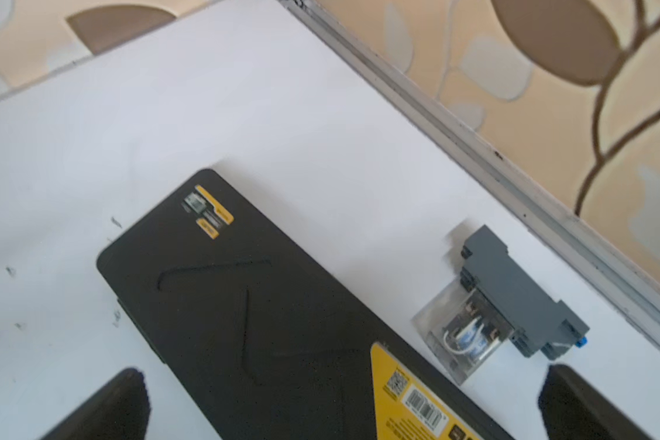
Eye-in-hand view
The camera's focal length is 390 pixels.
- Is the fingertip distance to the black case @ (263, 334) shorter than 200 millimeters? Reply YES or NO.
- YES
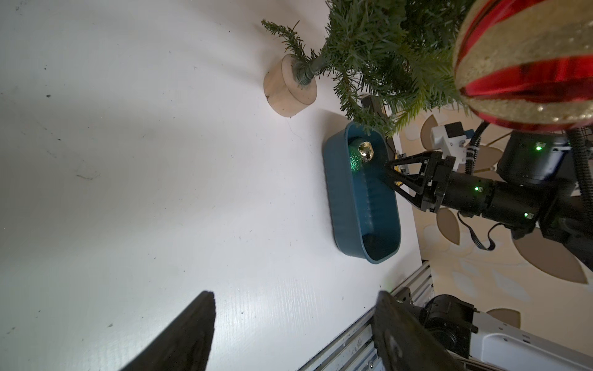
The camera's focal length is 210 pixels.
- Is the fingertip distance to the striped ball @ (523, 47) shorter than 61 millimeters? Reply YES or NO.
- NO
